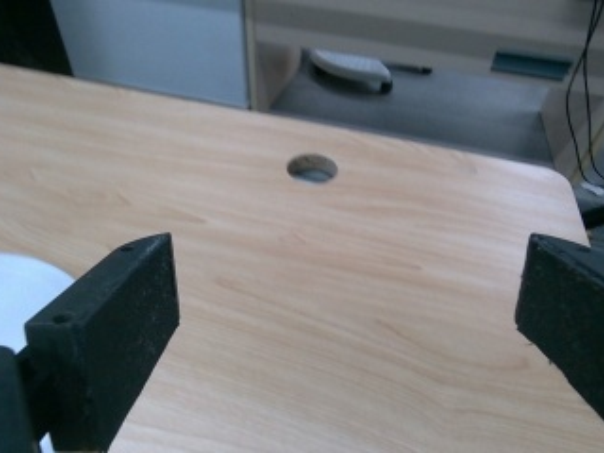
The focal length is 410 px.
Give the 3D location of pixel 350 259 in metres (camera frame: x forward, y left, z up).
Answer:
(0.317, -0.037, -0.026)

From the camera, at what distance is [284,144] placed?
17.03 inches

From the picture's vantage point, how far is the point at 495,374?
0.823ft

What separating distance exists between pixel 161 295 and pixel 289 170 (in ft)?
1.049

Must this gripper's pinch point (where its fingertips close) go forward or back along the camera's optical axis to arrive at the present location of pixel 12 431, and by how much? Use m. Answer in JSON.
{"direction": "back", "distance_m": 0.065}

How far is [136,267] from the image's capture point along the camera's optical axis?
0.079 meters

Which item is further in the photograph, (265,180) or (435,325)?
(265,180)

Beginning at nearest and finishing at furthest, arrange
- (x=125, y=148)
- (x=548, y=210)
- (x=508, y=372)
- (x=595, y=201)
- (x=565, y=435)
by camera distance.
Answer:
(x=565, y=435) < (x=508, y=372) < (x=548, y=210) < (x=125, y=148) < (x=595, y=201)

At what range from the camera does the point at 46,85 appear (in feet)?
1.679

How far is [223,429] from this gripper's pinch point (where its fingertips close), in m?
0.162

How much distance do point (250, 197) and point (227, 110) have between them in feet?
0.537

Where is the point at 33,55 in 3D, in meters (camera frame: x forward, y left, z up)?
(1.377, 0.894, 0.569)

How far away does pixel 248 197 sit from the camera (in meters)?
0.367

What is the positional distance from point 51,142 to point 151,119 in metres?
0.101

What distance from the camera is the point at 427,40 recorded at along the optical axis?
4.126 feet

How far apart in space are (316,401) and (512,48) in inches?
51.91

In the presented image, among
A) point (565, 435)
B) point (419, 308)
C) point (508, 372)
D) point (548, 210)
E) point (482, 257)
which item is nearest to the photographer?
point (565, 435)

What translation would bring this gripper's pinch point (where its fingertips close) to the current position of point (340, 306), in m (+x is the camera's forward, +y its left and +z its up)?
(0.173, -0.015, -0.049)

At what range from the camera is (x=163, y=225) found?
338 mm

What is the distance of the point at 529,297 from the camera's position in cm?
9.3

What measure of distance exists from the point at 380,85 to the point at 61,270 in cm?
177.9

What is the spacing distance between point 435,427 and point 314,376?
74 mm

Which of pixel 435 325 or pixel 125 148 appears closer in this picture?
pixel 435 325

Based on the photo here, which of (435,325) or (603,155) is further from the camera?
(603,155)

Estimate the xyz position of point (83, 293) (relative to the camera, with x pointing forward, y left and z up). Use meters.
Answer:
(0.070, 0.037, -0.011)

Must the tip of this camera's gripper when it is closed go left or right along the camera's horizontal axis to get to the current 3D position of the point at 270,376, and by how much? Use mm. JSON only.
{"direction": "left", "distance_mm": 30}

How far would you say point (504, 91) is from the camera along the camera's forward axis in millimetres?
1926
